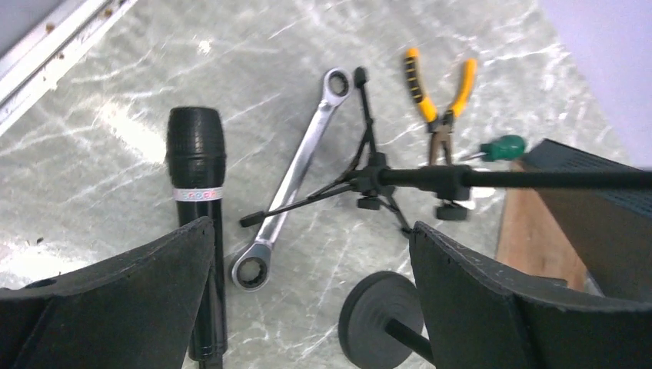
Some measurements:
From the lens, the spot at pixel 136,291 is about 0.09 metres away.
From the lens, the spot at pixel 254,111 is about 0.30 metres away.
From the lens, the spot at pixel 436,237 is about 0.12 metres away.
